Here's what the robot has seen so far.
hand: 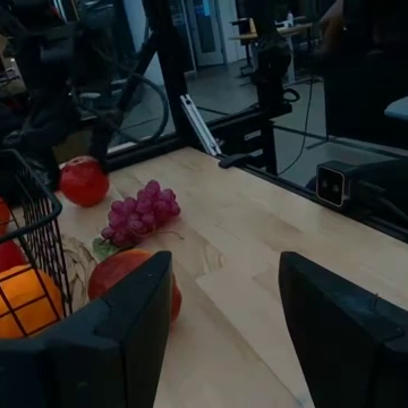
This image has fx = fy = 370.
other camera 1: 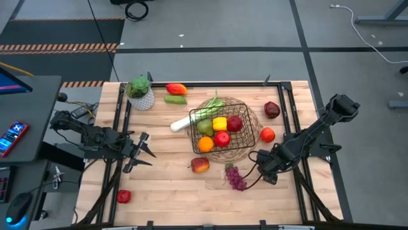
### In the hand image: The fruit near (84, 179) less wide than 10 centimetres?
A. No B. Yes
B

